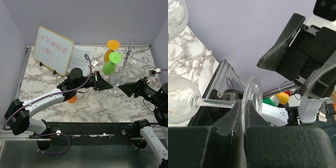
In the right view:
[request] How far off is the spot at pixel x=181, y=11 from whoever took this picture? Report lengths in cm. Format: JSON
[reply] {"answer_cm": 18.3}
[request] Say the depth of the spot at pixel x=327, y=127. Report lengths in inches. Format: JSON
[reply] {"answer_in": 82.7}
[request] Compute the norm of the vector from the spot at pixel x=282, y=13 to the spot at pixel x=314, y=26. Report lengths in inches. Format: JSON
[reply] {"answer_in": 14.0}
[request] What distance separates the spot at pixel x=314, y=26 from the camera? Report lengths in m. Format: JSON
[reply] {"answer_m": 0.230}
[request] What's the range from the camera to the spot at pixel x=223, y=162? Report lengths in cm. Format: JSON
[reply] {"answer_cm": 5.5}
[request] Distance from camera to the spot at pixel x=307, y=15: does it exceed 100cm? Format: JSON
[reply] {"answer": false}
